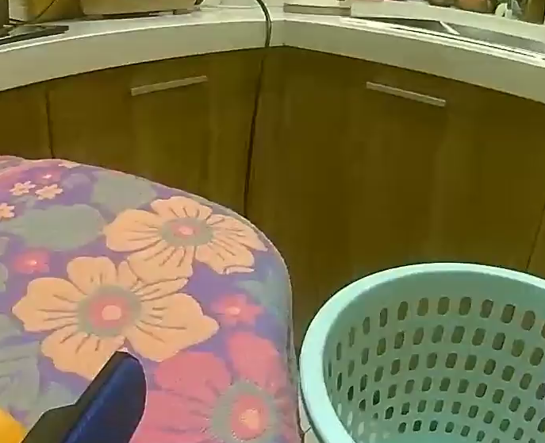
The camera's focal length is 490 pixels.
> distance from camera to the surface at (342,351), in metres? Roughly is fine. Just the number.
0.36
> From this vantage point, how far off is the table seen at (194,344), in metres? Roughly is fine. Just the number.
0.24
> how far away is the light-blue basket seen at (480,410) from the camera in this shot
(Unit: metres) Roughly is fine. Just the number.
0.44
